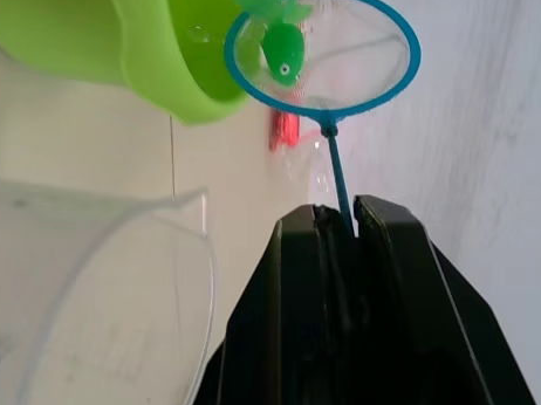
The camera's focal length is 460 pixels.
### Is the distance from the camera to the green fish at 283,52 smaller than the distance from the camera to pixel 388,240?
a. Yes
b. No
b.

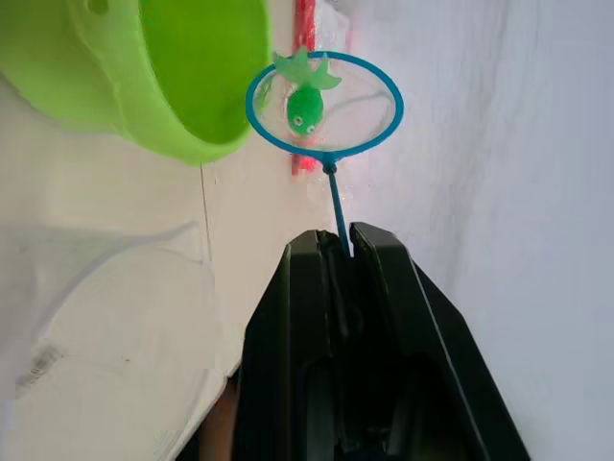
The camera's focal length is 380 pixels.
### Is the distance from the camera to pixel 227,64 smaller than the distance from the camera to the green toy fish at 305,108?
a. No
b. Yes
a.

